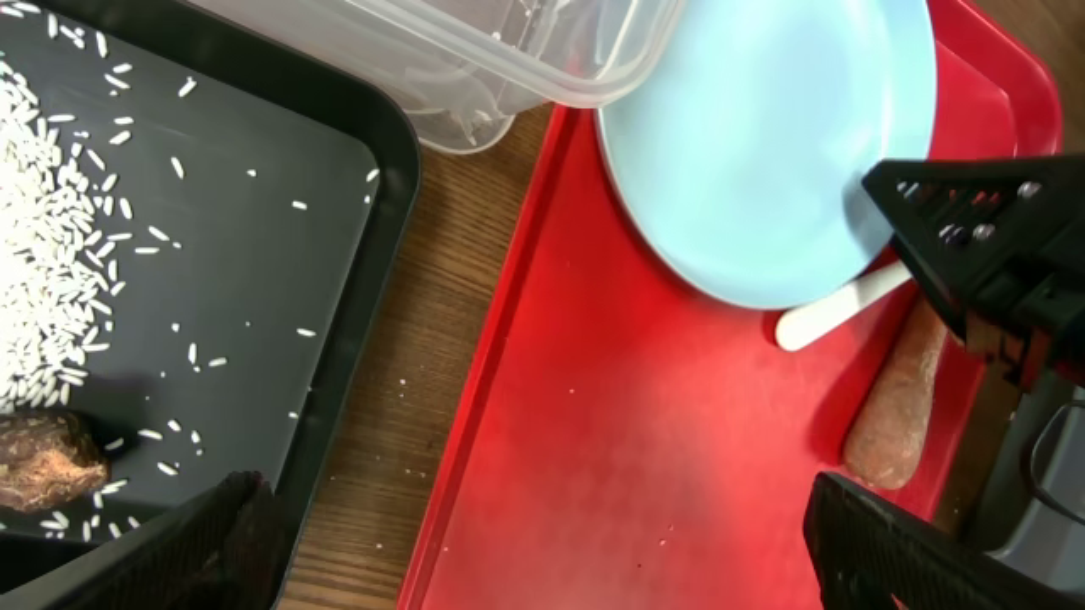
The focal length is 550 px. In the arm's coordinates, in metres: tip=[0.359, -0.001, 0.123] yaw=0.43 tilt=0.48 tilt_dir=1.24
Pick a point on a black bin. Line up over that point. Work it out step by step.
Black bin: at (322, 339)
Going straight down, the gripper lands at: (426, 352)
Error right in the image ≈ -0.039 m
Error up in the image ≈ 0.008 m
Image right, in the arm's axes = (cos(yaw), sin(yaw)) = (cos(0.43), sin(0.43)) = (0.909, 0.417)
Image up, in the arm's axes = (-sin(yaw), cos(yaw)) = (-0.417, 0.909)
Move = error right · image right + error up · image up = -0.039 · (0.909, 0.417) + 0.008 · (-0.417, 0.909) = (-0.039, -0.009) m
New position = tip + move = (0.359, -0.001) + (-0.039, -0.009) = (0.320, -0.010) m
Length of the move = √((-0.039)² + (-0.009)²) = 0.040 m
Lined up to begin with (within 0.02 m)? 0.040 ≥ 0.02, so no
